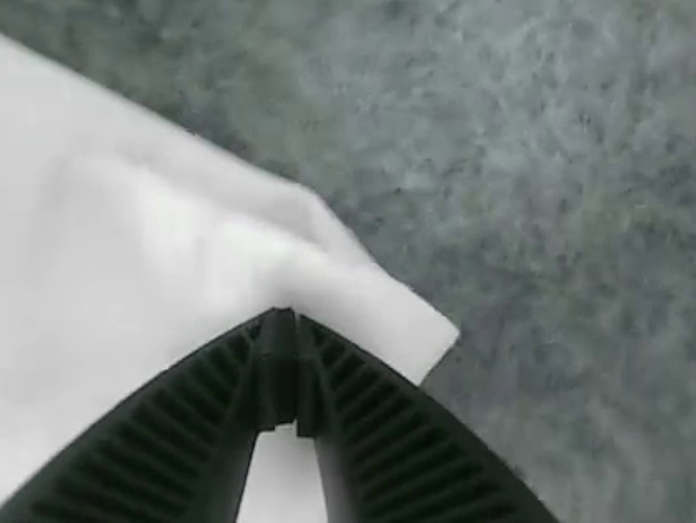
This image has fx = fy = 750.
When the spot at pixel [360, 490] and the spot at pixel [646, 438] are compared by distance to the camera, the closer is the spot at pixel [360, 490].
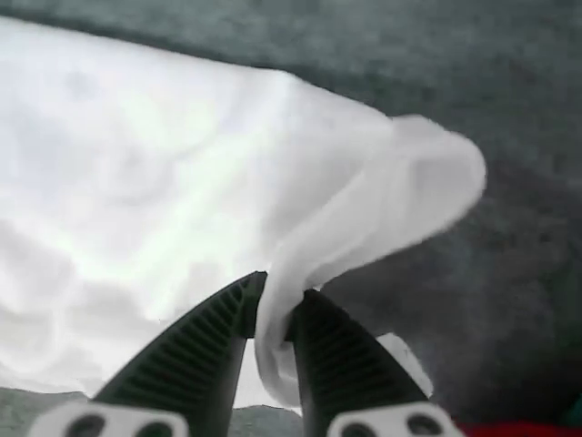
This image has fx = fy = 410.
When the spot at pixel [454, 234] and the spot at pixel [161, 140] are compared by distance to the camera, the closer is the spot at pixel [161, 140].
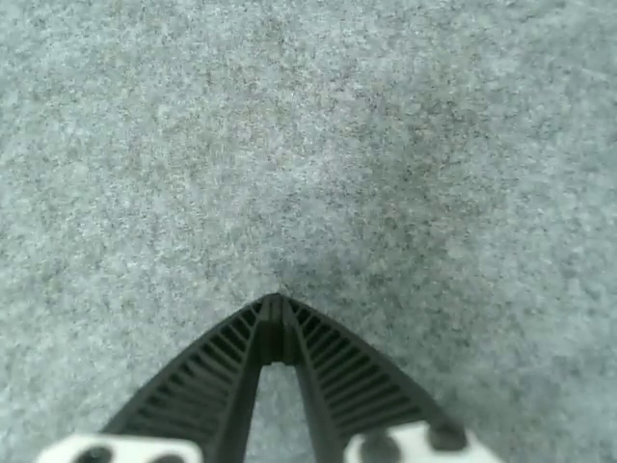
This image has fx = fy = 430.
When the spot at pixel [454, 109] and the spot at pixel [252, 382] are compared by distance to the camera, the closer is the spot at pixel [252, 382].
